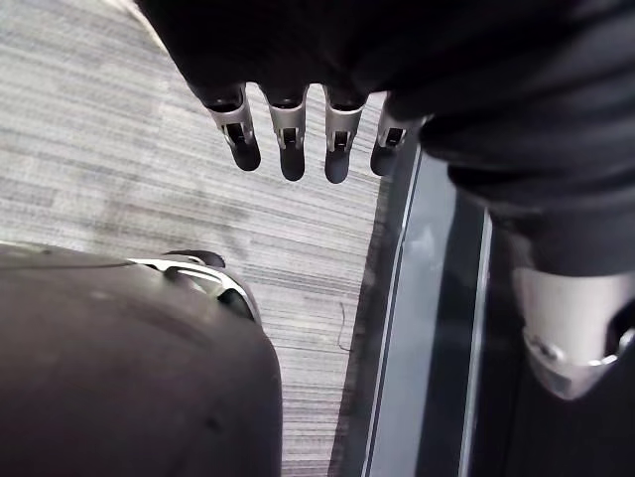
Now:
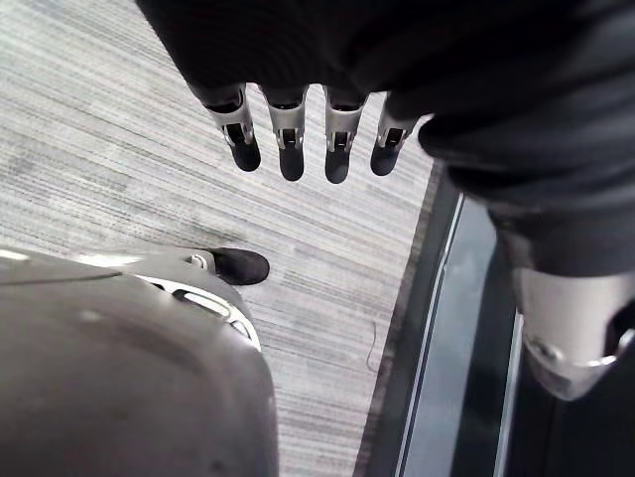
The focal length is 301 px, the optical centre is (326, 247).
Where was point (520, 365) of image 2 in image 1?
[484, 329]
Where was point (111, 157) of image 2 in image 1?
[32, 168]
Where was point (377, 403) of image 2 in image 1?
[351, 379]
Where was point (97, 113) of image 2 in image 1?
[8, 121]
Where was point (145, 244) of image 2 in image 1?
hidden
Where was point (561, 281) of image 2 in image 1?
on the gripper
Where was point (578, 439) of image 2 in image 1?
[542, 392]
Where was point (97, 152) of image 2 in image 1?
[16, 165]
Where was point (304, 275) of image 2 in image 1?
[264, 266]
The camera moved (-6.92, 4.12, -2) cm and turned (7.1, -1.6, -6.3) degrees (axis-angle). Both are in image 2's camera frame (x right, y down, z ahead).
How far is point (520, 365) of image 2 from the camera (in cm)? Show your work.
In image 1: (484, 329)
Lens distortion: small
With the camera's turn undone = (484, 329) rotated by (-7.1, 1.6, 6.3) degrees = (490, 391)
Parallax in x = 490 - 520 = -30 px
Pixels from centre = 490 - 326 = 164 px
Depth = (focal length * move right - pixels from centre * move ahead) / parallax = (301 * (-6.92) - 164 * (-2)) / (-30) = (-2082.92 - (-328)) / (-30) = -1754.92 / (-30) = 58.5 cm
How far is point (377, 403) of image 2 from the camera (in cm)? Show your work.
In image 1: (351, 379)
Lens distortion: small
With the camera's turn undone = (351, 379) rotated by (-7.1, 1.6, 6.3) degrees = (344, 429)
Parallax in x = 344 - 377 = -33 px
Pixels from centre = 344 - 326 = 18 px
Depth = (focal length * move right - pixels from centre * move ahead) / parallax = (301 * (-6.92) - 18 * (-2)) / (-33) = (-2082.92 - (-36)) / (-33) = -2046.92 / (-33) = 62.0 cm
